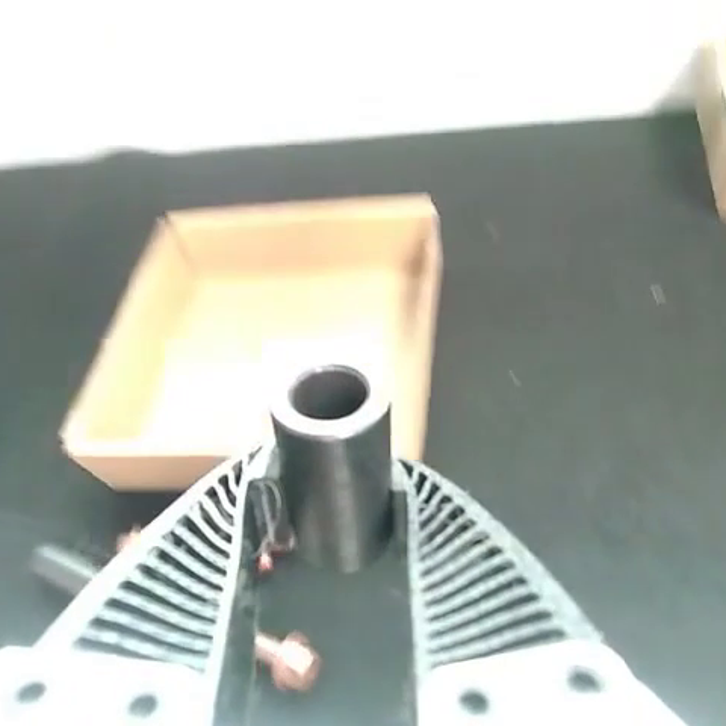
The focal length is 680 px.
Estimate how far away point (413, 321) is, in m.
0.370
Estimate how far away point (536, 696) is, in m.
0.074
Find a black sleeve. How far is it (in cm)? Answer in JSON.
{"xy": [330, 454], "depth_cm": 10.2}
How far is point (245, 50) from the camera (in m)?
0.451
